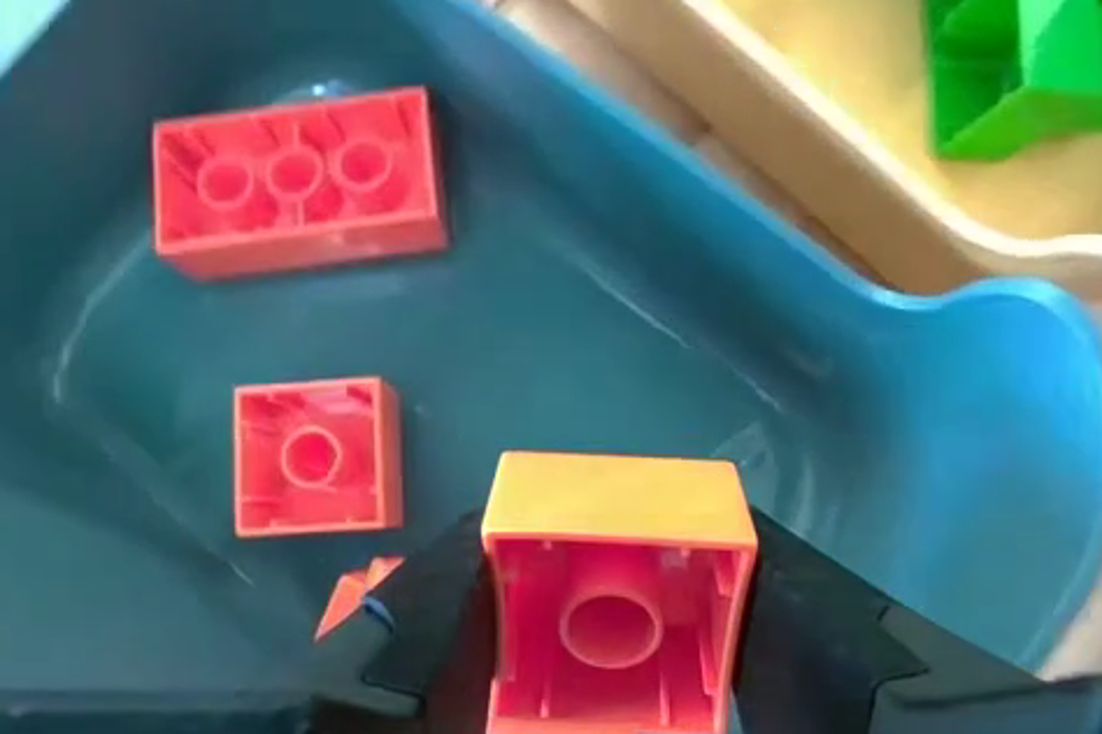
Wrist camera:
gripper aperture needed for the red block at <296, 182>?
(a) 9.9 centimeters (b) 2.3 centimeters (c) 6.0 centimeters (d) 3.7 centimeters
(d) 3.7 centimeters
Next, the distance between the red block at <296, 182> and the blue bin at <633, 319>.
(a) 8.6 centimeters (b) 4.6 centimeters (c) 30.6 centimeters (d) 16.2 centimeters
(a) 8.6 centimeters
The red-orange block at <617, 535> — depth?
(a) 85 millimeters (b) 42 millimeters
(a) 85 millimeters
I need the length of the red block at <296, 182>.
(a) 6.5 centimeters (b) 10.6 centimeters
(a) 6.5 centimeters
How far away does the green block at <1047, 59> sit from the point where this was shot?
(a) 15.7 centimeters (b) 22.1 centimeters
(a) 15.7 centimeters
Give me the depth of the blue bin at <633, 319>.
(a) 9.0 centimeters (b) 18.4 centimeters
(b) 18.4 centimeters
